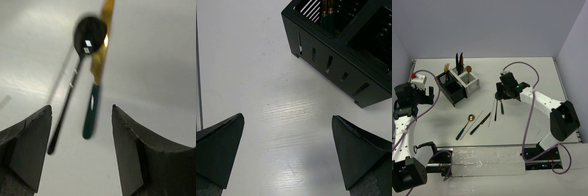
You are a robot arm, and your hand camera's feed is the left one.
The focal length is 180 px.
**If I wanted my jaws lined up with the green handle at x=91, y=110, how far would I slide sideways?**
Right 10 millimetres.

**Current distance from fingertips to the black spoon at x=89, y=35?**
Around 105 millimetres.

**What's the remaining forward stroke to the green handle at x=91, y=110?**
Around 56 millimetres.

